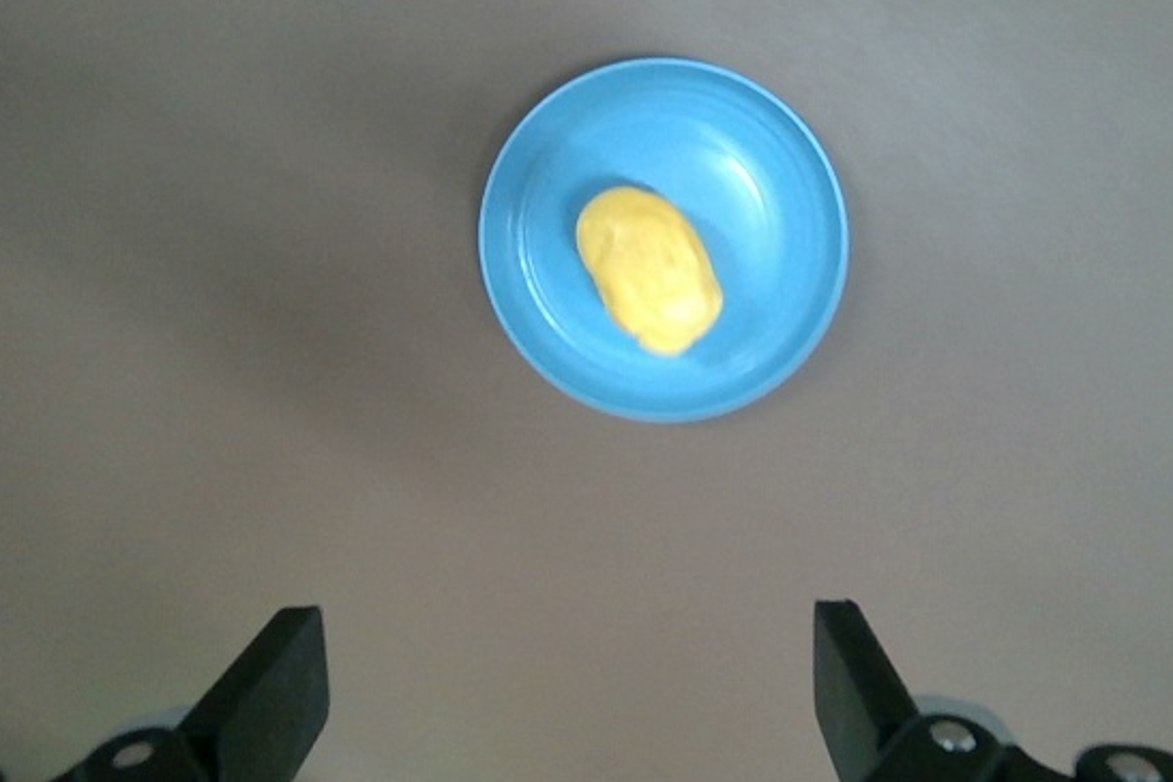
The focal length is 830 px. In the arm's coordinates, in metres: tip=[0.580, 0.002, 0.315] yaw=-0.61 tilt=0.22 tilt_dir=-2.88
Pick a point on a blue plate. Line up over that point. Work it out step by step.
Blue plate: at (678, 129)
Going straight down, the gripper lands at: (672, 288)
Offset right in the image: about 0.001 m
Offset up in the image: about 0.076 m
Image right, in the arm's axes = (cos(yaw), sin(yaw)) = (cos(-0.61), sin(-0.61)) = (0.820, -0.573)
Image up, in the arm's axes = (-sin(yaw), cos(yaw)) = (0.573, 0.820)
Move = offset right * image right + offset up * image up = 0.001 * (0.820, -0.573) + 0.076 * (0.573, 0.820) = (0.044, 0.062) m
Goal = tip + move = (0.580, 0.002) + (0.044, 0.062) = (0.624, 0.064) m
Distance to move = sqrt(0.044^2 + 0.062^2) = 0.076 m
Lined up already (within 0.02 m)? 0.076 >= 0.02, so no
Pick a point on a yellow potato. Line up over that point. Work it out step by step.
Yellow potato: at (642, 249)
Going straight down, the gripper lands at: (672, 288)
Offset right in the image: about -0.015 m
Offset up in the image: about 0.020 m
Image right, in the arm's axes = (cos(yaw), sin(yaw)) = (cos(-0.61), sin(-0.61)) = (0.820, -0.573)
Image up, in the arm's axes = (-sin(yaw), cos(yaw)) = (0.573, 0.820)
Move = offset right * image right + offset up * image up = -0.015 * (0.820, -0.573) + 0.020 * (0.573, 0.820) = (-0.001, 0.025) m
Goal = tip + move = (0.580, 0.002) + (-0.001, 0.025) = (0.579, 0.027) m
Distance to move = sqrt((-0.001)^2 + 0.025^2) = 0.025 m
Lined up already (within 0.02 m)? 0.025 >= 0.02, so no
